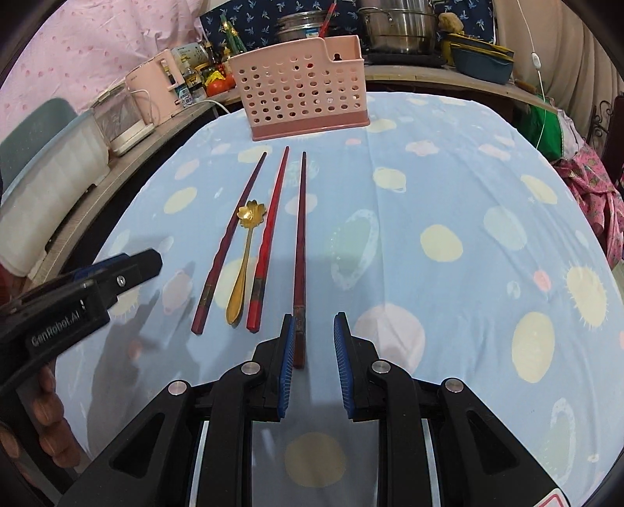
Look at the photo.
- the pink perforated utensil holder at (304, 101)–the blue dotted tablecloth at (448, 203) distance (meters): 0.244
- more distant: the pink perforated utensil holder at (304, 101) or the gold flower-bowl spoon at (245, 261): pink perforated utensil holder
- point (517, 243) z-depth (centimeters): 14.7
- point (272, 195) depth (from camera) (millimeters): 235
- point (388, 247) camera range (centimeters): 17.1
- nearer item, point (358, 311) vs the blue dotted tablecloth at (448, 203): point (358, 311)
